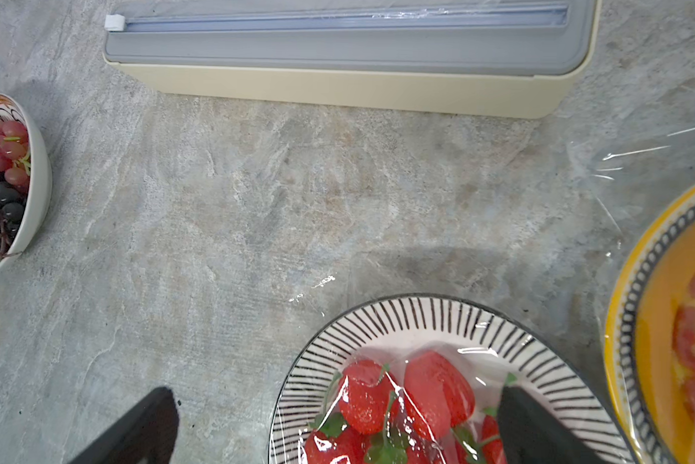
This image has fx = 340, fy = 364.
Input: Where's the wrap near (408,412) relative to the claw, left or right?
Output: Right.
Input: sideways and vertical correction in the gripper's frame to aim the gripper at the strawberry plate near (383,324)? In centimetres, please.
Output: 2.5 centimetres to the right, 7.2 centimetres down.
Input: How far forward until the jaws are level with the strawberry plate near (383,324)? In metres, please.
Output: 0.106 metres.
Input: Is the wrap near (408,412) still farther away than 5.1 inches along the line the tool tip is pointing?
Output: Nope.
